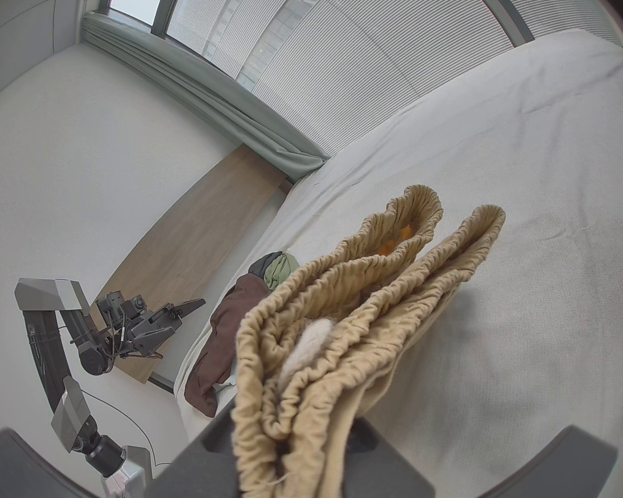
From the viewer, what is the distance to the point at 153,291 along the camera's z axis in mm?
743

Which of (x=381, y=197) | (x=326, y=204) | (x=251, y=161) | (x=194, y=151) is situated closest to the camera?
(x=381, y=197)

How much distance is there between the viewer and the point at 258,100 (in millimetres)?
1041

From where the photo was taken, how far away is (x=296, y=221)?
79.5cm

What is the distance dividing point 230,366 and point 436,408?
16.09 inches

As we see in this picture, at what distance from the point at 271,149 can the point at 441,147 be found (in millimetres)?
1058

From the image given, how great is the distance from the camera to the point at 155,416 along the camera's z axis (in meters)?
0.569

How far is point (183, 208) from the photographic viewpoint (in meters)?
0.943

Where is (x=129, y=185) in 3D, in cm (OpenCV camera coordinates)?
(-94.5, -36.8, 81.3)

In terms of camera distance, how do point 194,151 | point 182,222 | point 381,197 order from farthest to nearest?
1. point 194,151
2. point 182,222
3. point 381,197

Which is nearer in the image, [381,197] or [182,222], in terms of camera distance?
[381,197]

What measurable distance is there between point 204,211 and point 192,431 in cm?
98.9

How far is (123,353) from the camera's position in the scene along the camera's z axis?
25.0 cm

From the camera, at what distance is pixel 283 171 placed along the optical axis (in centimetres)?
134.2

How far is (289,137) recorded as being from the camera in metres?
1.188

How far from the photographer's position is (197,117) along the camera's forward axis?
3.849ft

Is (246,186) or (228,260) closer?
(228,260)

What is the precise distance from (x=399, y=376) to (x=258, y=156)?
1.467 meters

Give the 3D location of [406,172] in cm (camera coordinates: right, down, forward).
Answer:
(22.0, -17.7, 44.3)

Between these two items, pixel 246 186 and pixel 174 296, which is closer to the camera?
pixel 174 296

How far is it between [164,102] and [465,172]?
67.35 inches

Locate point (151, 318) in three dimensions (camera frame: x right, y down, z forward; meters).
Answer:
(-0.261, 0.111, 0.262)

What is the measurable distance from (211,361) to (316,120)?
135.5 centimetres
